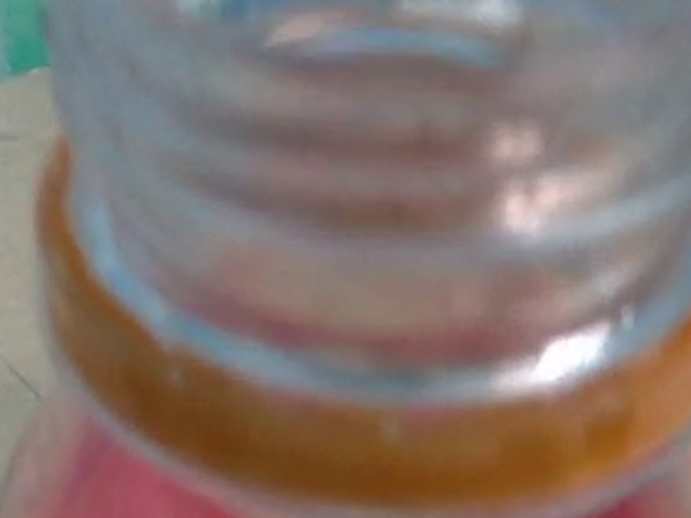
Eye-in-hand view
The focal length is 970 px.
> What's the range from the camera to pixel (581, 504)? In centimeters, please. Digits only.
27.8
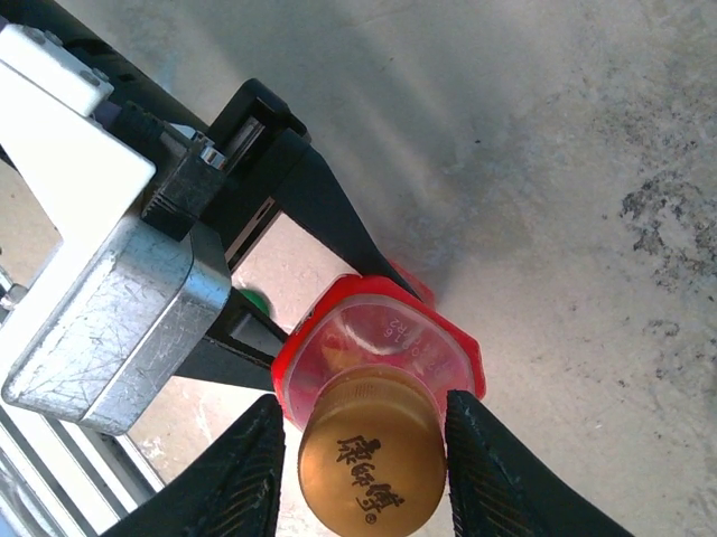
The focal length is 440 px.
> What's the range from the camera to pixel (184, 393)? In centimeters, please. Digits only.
31.6
